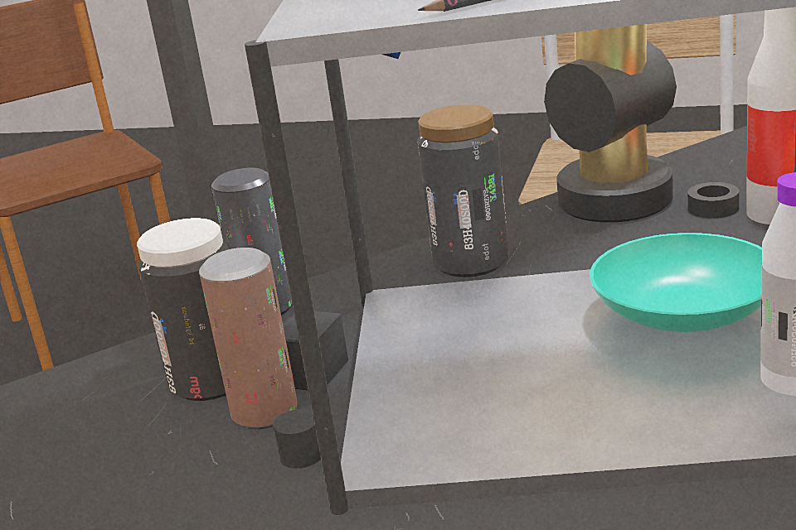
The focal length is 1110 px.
Depth of the jar located at (182, 304) from the viewer?
A: 86.6 centimeters B: 45.8 centimeters C: 163.8 centimeters D: 24.3 centimeters
A: 86.6 centimeters
Depth of the cap located at (297, 439) from the viewer?
A: 125.1 centimeters B: 79.4 centimeters
B: 79.4 centimeters
Depth of the can located at (249, 336) from the viewer?
A: 82.2 centimeters B: 180.3 centimeters
A: 82.2 centimeters
Depth of pixel (659, 391) from the viewer?
A: 55.0 centimeters B: 81.1 centimeters
B: 81.1 centimeters
Depth of pixel (448, 262) from the viewer?
A: 150.6 centimeters B: 105.3 centimeters
B: 105.3 centimeters
